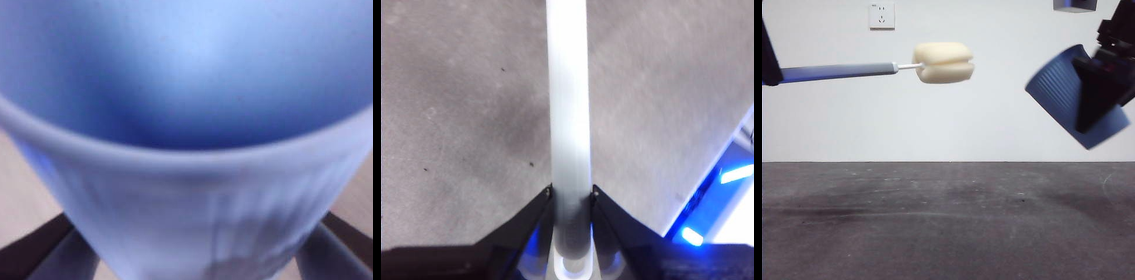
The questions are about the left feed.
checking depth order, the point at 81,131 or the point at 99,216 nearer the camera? the point at 99,216
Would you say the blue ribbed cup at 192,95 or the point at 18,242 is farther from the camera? the blue ribbed cup at 192,95
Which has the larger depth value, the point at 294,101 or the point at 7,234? the point at 7,234
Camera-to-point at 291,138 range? about 11.2 cm
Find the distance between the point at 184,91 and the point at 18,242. about 6.3 cm
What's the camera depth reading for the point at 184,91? about 12.0 cm
